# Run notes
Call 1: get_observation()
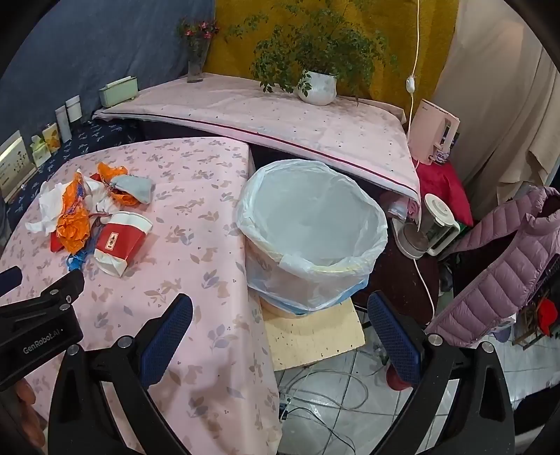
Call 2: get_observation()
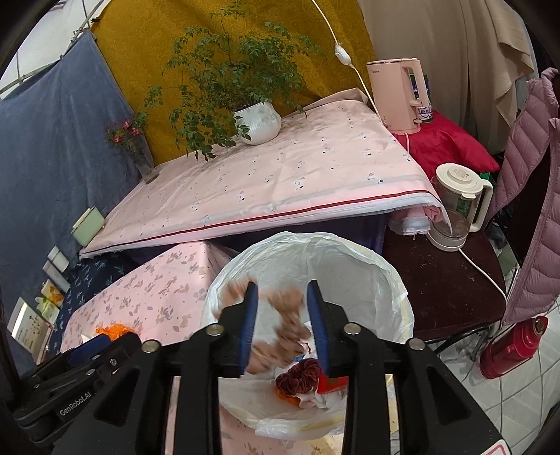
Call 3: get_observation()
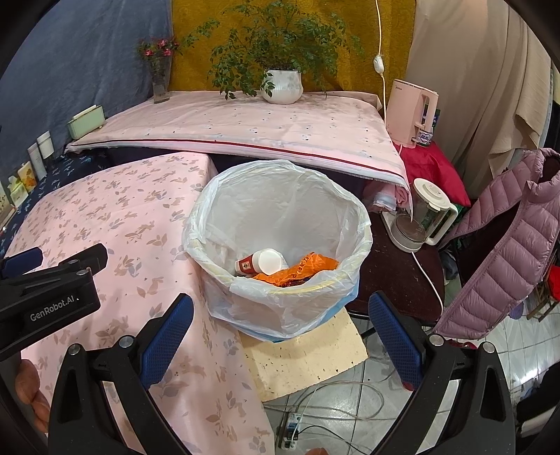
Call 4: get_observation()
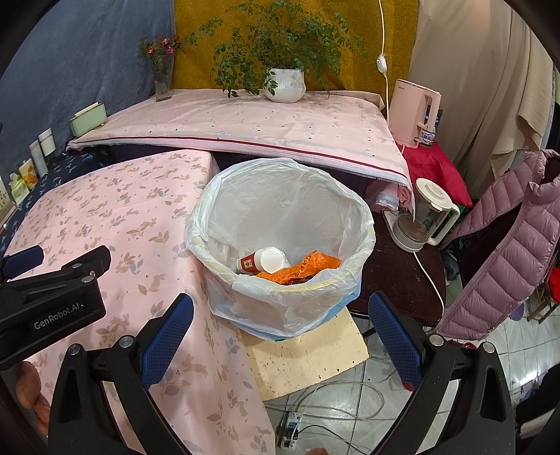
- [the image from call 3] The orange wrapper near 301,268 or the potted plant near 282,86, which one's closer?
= orange wrapper
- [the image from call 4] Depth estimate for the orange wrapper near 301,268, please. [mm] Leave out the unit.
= 358
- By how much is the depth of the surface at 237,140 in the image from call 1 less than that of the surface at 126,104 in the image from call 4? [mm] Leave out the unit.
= 345
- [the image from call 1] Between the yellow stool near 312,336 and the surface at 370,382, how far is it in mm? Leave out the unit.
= 679
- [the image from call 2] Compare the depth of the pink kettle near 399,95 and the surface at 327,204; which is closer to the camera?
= surface at 327,204
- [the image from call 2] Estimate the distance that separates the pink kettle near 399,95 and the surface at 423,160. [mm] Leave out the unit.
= 208
